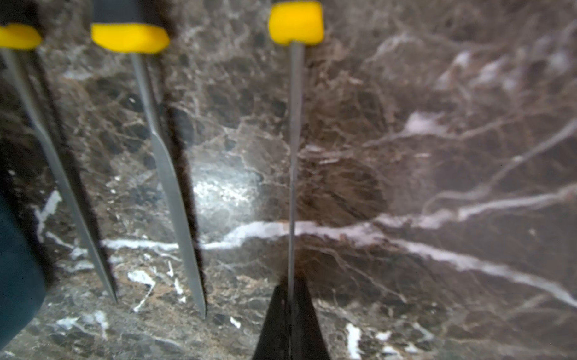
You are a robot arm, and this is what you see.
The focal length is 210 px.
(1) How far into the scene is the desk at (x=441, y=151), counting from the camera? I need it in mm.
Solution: approx. 67 millimetres
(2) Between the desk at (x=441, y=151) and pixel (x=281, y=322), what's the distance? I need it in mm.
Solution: approx. 74 millimetres
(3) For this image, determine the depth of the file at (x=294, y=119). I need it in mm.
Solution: approx. 65 millimetres
